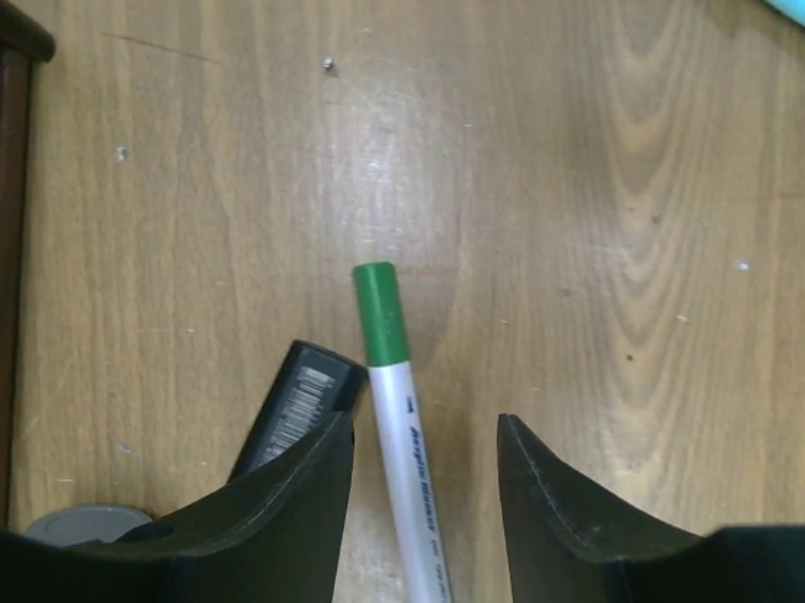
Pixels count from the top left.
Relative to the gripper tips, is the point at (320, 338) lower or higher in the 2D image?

higher

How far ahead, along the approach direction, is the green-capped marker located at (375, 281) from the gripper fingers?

approximately 4.3 cm

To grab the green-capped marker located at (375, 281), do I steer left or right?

left

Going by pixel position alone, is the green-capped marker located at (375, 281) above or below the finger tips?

above

